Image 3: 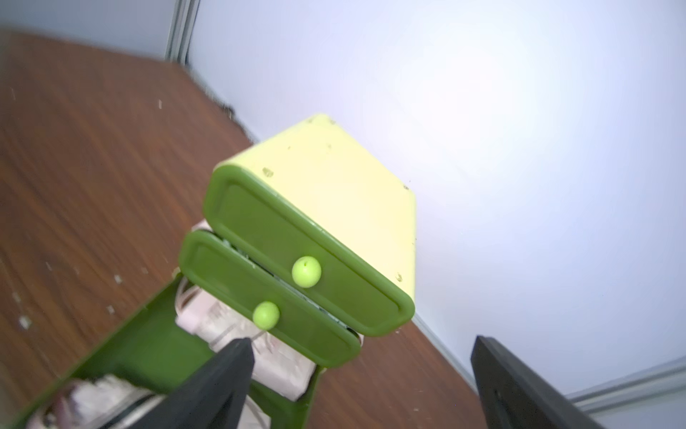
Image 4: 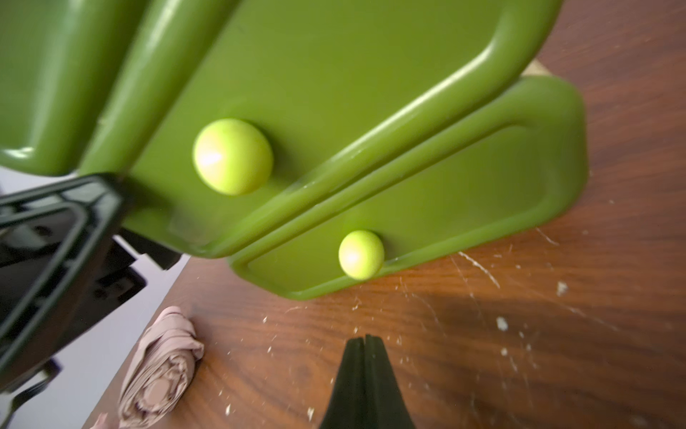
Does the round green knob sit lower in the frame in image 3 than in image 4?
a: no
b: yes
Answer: b
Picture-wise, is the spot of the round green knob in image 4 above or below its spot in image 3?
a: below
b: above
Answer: b
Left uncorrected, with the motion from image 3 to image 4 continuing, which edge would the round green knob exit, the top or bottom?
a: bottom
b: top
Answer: b
